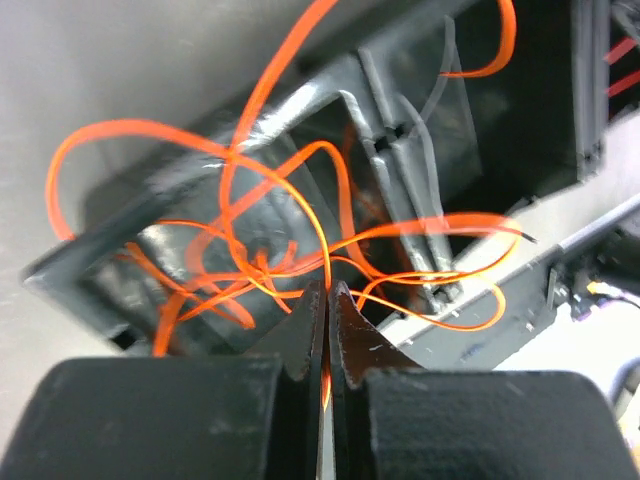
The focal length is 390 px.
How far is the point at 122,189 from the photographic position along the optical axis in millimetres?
179

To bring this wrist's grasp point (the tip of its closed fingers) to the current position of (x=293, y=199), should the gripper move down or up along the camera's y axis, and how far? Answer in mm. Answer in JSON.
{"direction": "up", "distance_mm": 42}

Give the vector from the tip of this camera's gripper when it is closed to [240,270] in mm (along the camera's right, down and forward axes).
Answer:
(-49, -2, 74)

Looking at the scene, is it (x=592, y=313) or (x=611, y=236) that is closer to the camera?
(x=611, y=236)

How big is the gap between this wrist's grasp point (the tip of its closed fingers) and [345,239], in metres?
0.088

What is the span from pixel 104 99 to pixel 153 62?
0.085 feet

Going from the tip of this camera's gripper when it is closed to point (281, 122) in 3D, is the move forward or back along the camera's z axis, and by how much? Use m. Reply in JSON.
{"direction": "back", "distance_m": 0.026}

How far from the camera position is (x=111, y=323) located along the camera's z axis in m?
0.121

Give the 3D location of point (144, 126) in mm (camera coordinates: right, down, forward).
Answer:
(-81, -51, 174)

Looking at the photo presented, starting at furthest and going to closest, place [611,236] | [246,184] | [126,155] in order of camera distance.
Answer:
[611,236], [246,184], [126,155]

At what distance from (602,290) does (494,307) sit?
0.179 meters

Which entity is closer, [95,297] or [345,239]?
[95,297]

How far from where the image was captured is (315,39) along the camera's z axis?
0.649 feet

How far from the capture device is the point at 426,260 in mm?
185

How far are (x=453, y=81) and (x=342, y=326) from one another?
0.698 ft

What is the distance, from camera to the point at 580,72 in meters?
0.191

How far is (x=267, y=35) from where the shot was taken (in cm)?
18.6

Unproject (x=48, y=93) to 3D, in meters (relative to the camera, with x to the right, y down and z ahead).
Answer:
(-0.110, -0.058, 0.153)

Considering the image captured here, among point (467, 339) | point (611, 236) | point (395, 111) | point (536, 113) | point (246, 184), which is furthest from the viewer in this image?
point (611, 236)

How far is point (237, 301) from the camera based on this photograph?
23.1 cm

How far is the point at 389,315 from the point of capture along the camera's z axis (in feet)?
0.800

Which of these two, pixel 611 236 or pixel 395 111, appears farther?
pixel 611 236

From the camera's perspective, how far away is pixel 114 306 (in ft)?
0.411

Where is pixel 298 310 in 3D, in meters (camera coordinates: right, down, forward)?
(-0.007, 0.020, 0.109)

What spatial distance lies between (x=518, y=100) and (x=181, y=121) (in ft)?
0.629

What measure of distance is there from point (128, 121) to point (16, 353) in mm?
122

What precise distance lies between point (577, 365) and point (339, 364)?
0.643 meters
